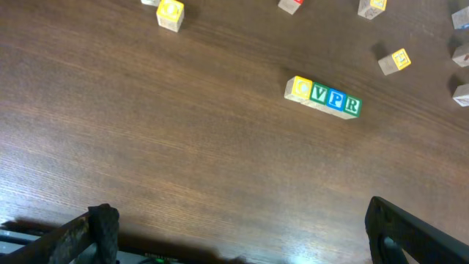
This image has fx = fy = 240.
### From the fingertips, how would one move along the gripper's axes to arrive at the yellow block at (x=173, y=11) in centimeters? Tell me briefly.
8.6 cm left, 7.9 cm up and 29.9 cm forward, gripper frame.

